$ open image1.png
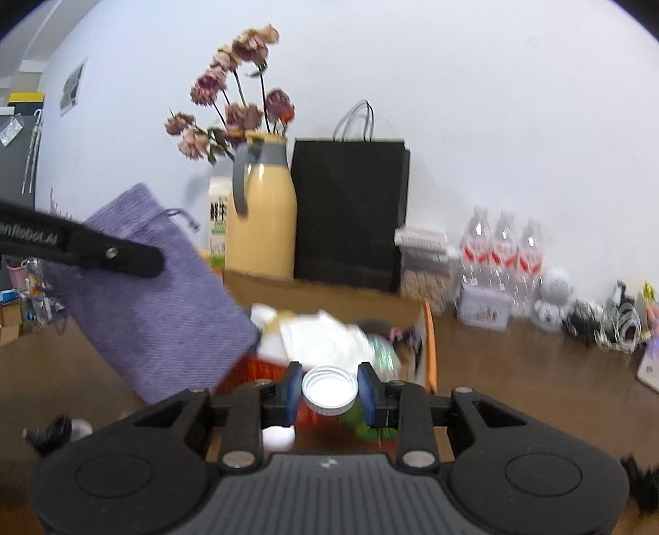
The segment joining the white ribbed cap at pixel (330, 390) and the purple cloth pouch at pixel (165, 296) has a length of 4.5 inches.
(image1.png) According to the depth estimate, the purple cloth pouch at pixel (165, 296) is 6.6 inches from the camera.
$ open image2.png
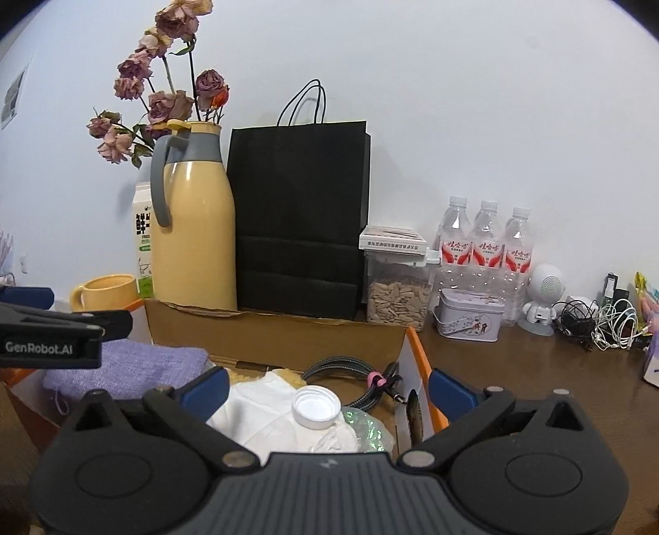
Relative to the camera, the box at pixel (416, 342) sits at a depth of 10.7 inches.
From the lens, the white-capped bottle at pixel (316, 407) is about 6.9 inches away.
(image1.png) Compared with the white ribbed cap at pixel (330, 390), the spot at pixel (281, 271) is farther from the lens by 17.5 inches.
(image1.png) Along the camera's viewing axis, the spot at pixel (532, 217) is 21.0 inches out.
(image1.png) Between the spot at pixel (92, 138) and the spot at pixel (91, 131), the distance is 1.7 inches.
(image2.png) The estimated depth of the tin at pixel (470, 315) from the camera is 17.5 inches.
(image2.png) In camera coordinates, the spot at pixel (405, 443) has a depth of 8.6 inches.
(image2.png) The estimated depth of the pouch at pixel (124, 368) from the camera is 8.4 inches.
